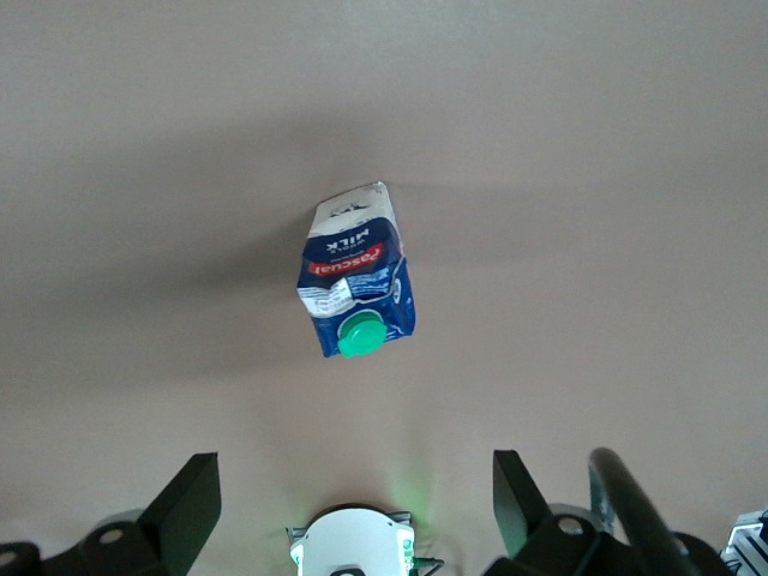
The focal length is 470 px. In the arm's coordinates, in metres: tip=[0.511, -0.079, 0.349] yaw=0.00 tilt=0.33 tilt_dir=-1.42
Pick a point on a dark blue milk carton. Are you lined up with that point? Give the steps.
Dark blue milk carton: at (355, 294)
Where the gripper would land: (355, 280)
Error right in the image ≈ 0.000 m
Error up in the image ≈ -0.010 m
Image right, in the arm's axes = (cos(yaw), sin(yaw)) = (cos(0.00), sin(0.00)) = (1.000, 0.000)
Image up, in the arm's axes = (-sin(yaw), cos(yaw)) = (0.000, 1.000)
Move = error right × image right + error up × image up = 0.000 × (1.000, 0.000) + (-0.010) × (0.000, 1.000) = (0.000, -0.010) m
New position = tip + move = (0.511, -0.079) + (0.000, -0.010) = (0.511, -0.089) m
Length of the move = √(0.000² + (-0.010)²) = 0.010 m
Lined up (within 0.02 m)? 0.010 < 0.02, so yes
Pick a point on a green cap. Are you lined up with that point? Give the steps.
Green cap: at (364, 330)
Where the gripper would land: (355, 280)
Error right in the image ≈ 0.005 m
Error up in the image ≈ -0.035 m
Image right, in the arm's axes = (cos(yaw), sin(yaw)) = (cos(0.00), sin(0.00)) = (1.000, 0.000)
Image up, in the arm's axes = (-sin(yaw), cos(yaw)) = (0.000, 1.000)
Move = error right × image right + error up × image up = 0.005 × (1.000, 0.000) + (-0.035) × (0.000, 1.000) = (0.005, -0.035) m
New position = tip + move = (0.511, -0.079) + (0.005, -0.035) = (0.516, -0.114) m
Length of the move = √(0.005² + (-0.035)²) = 0.035 m
Lined up (within 0.02 m)? 0.035 ≥ 0.02, so no
